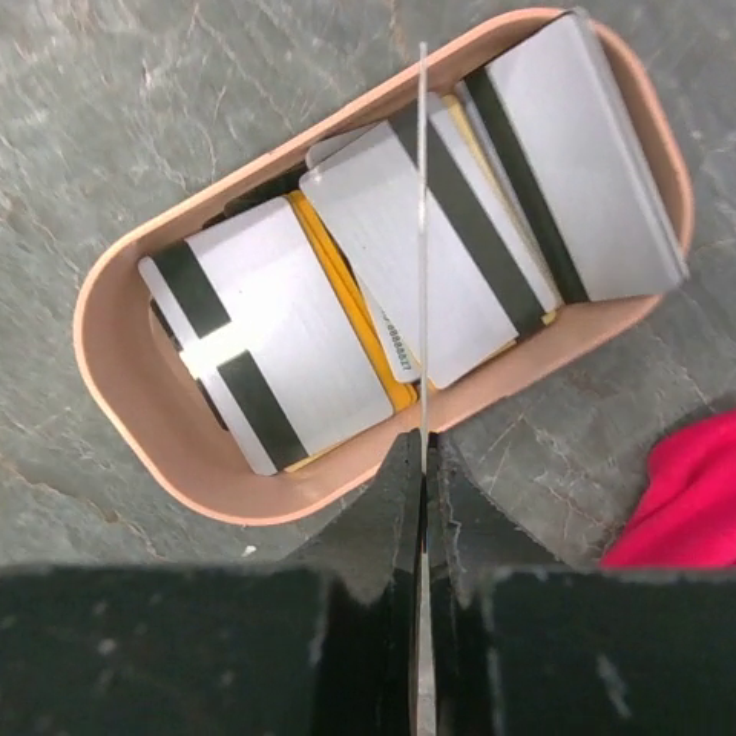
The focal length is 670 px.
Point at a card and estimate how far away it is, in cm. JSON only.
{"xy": [238, 284], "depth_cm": 22.2}
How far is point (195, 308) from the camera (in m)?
0.222
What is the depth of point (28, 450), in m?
0.239
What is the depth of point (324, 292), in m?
0.227
